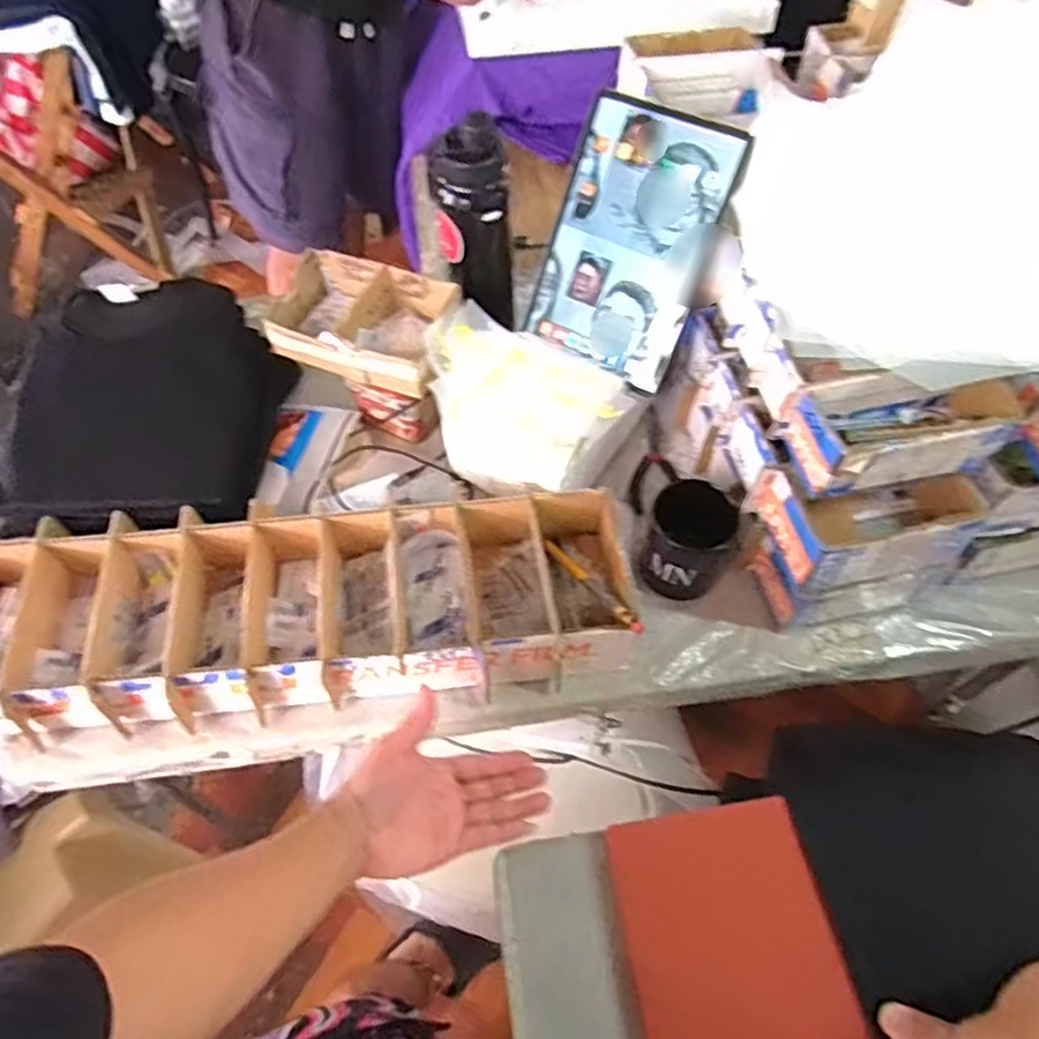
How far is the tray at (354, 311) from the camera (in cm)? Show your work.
Edge pixels: (262, 322), (430, 370)
Real size ≈ 18.2 cm
Size in pixels = sqrt((430 - 262)^2 + (370 - 322)^2) = 175 px
Focal length ≈ 750 px
Depth = focal length * real size / size in pixels = 750 * 18.2 / 175 = 78.0 cm
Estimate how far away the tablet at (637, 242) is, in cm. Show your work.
Edge pixels: (678, 111), (592, 360)
Real size ≈ 25.7 cm
Size in pixels = sqrt((678 - 592)^2 + (360 - 111)^2) = 263 px
Depth = focal length * real size / size in pixels = 750 * 25.7 / 263 = 73.3 cm
